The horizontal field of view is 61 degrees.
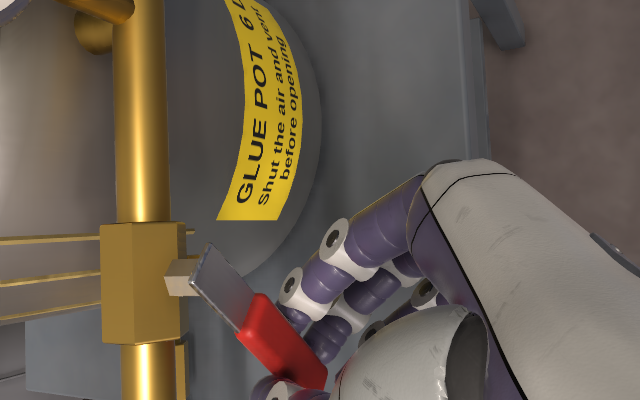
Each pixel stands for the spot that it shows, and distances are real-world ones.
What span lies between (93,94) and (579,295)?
0.159 metres

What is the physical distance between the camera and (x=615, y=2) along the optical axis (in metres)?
0.634

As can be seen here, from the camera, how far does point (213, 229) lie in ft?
0.870

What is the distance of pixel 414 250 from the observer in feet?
0.417

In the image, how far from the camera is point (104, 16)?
0.158 meters

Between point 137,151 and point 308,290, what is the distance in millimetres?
70

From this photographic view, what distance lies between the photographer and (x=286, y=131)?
0.950 feet

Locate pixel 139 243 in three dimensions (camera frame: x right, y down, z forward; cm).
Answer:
(-5.2, 1.2, 15.5)

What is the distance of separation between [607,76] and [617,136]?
0.236 feet

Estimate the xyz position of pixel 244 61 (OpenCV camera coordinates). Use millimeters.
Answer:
(-36, -66, 259)

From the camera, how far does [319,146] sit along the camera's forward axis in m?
0.324

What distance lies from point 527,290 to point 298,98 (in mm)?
229

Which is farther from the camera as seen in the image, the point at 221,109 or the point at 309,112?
the point at 309,112

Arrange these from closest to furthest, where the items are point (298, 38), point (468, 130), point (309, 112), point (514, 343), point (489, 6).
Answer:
1. point (514, 343)
2. point (468, 130)
3. point (309, 112)
4. point (298, 38)
5. point (489, 6)

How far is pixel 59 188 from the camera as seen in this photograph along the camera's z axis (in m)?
0.180

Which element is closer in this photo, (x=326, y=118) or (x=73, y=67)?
(x=73, y=67)

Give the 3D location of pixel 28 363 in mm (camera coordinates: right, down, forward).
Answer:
(-244, 137, 453)

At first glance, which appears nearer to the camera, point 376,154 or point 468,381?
point 468,381

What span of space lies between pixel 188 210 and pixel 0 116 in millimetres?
94

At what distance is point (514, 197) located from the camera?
0.381 ft

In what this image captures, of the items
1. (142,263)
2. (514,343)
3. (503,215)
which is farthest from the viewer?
(142,263)

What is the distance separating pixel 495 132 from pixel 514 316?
2.108 feet

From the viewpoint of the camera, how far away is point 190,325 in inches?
14.75
